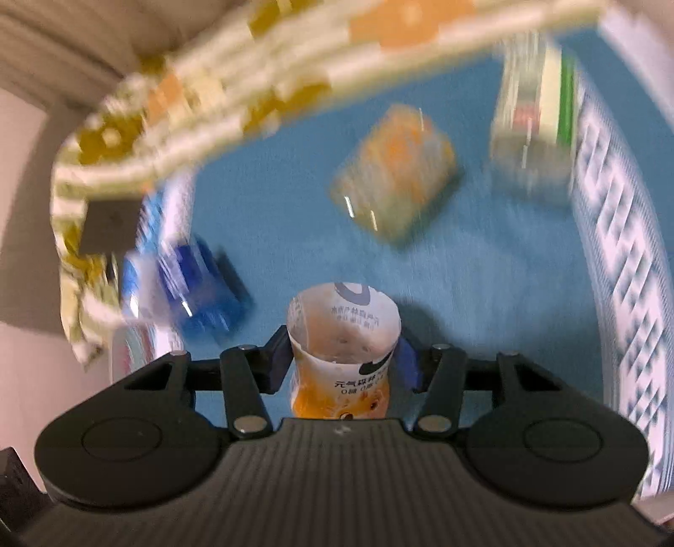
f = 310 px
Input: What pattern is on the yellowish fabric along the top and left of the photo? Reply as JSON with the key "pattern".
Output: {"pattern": "flowers and stripes"}
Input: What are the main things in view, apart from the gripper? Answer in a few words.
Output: Printed cup, clear containers, blue item, cloths
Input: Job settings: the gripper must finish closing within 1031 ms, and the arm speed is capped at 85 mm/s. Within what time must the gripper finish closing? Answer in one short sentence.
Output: The gripper must finish closing within 1031 ms.
Input: What distance is pixel (154, 74) from the camera at? Round it. Tell me briefly.
Output: Approximately 101 centimeters.
Input: how far away is pixel (526, 352) from the camera in this shot
Round it. Tell me briefly.
Output: Close to 17 centimeters.
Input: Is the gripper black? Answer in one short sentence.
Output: Yes, the gripper is black.
